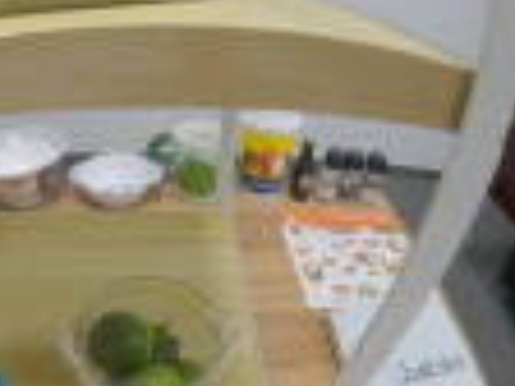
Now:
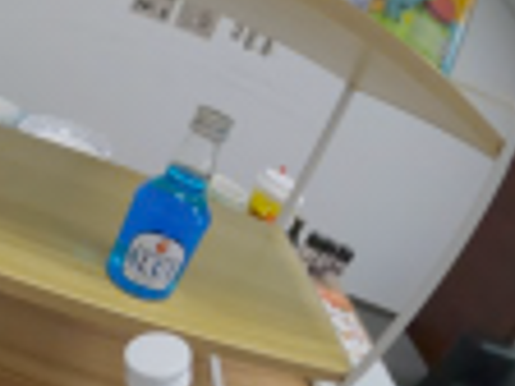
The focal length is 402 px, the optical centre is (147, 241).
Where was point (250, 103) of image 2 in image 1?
hidden
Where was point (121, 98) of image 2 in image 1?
hidden
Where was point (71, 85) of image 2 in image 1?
hidden
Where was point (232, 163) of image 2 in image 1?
hidden
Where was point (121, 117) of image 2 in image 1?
hidden
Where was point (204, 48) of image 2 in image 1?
out of view
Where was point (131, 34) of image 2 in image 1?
out of view
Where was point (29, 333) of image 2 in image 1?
out of view
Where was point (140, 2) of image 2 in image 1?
out of view
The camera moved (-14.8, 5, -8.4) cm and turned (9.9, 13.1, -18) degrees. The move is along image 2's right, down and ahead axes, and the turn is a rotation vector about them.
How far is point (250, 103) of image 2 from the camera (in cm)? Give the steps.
In image 1: hidden, so can't triangulate
Depth ~ 190.0 cm
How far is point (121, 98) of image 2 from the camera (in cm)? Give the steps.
In image 1: hidden, so can't triangulate
Depth ~ 189.9 cm
